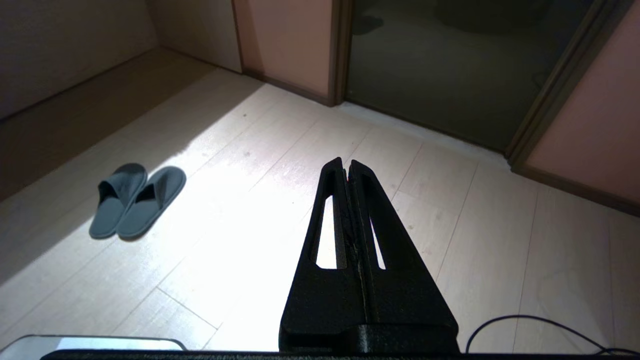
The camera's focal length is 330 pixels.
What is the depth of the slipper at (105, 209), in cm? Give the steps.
True size: about 25.9 cm
Opposite edges: (90, 235), (134, 163)
Size in pixels = sqrt((134 - 90)^2 + (235 - 163)^2) = 84 px
Depth = focal length * true size / size in pixels = 330 * 25.9 / 84 = 101.8 cm
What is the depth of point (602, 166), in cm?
96.6
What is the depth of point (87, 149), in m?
1.108
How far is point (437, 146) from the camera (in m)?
1.185
